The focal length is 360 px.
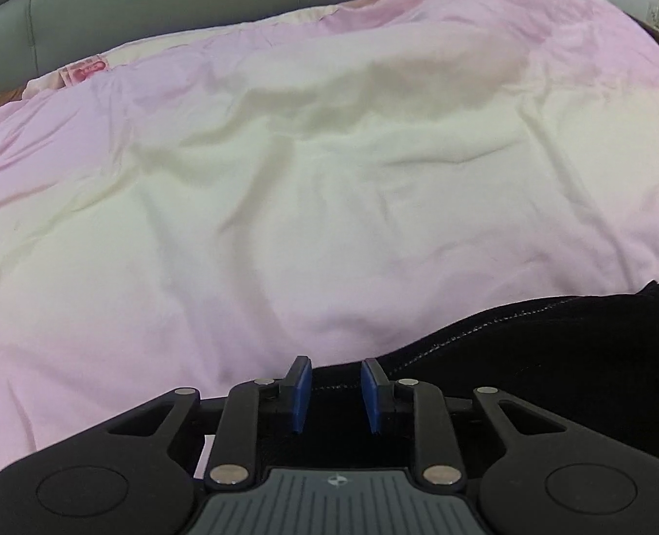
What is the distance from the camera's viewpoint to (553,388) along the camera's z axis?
151 millimetres

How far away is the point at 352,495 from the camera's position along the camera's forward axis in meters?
0.054

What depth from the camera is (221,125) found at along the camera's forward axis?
10.36 inches

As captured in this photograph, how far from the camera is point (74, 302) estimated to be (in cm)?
20.5

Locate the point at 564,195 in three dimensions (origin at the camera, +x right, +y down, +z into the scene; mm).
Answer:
(198, -64, 254)

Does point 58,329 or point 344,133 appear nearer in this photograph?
point 58,329

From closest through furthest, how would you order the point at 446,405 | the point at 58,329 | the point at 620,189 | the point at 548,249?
the point at 446,405, the point at 58,329, the point at 548,249, the point at 620,189

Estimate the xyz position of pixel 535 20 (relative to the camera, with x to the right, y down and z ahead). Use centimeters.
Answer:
(30.1, -37.4, 37.7)

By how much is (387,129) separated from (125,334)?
247 mm

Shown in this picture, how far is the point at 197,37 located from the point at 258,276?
57.3 cm

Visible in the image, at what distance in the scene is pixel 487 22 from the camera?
318 mm

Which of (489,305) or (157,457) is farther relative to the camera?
(489,305)

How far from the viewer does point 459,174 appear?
0.859 ft

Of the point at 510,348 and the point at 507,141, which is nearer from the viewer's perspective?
the point at 510,348

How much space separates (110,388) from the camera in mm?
172

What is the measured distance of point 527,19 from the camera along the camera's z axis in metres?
0.366

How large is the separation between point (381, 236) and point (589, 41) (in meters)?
0.606

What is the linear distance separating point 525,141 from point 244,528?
0.358 metres

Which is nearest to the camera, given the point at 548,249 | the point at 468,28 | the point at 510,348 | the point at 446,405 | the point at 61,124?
the point at 446,405

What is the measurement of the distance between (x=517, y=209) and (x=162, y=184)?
27.3cm

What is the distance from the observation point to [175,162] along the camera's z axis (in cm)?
26.3

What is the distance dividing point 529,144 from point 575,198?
0.238ft

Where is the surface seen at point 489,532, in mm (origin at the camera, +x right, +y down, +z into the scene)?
(26, 42, 42)
